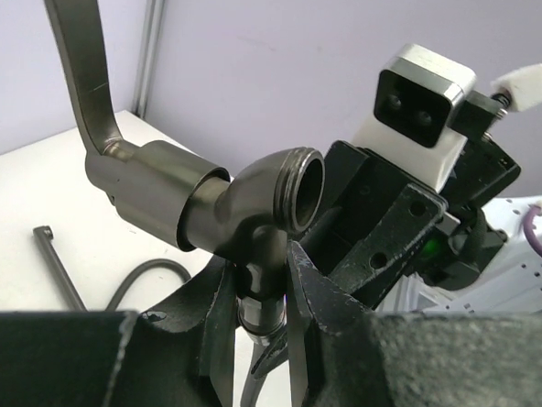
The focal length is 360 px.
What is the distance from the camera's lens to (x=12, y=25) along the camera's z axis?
54.2 centimetres

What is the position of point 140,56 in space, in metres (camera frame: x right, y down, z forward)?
(-0.306, -0.344, 0.836)

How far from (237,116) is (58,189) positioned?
40.4cm

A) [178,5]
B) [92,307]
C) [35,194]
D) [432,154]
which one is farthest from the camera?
[178,5]

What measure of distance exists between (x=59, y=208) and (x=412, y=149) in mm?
601

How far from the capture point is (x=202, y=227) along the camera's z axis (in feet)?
0.37

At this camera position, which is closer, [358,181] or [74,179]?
[358,181]

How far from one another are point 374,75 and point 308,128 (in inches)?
6.80

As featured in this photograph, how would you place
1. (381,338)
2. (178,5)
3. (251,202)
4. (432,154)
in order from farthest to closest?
(178,5) → (432,154) → (251,202) → (381,338)

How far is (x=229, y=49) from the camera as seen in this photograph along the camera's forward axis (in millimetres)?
767

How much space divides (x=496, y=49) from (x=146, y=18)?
0.69 metres

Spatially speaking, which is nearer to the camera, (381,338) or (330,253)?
(381,338)

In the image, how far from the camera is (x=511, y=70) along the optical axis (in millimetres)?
578

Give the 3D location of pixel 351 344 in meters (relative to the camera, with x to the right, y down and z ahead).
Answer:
(0.009, 0.015, 0.039)

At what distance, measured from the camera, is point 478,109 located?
17.0 centimetres

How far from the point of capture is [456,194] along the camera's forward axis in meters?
0.24

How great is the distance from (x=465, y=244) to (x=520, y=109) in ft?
0.40

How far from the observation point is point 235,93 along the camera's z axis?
0.81 meters

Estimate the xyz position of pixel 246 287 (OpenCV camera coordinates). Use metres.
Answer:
(-0.008, 0.029, 0.124)

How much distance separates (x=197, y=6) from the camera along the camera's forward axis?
75.0cm

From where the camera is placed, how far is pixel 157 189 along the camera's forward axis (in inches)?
4.51

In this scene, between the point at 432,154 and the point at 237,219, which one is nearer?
the point at 237,219

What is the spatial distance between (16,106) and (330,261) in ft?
2.19
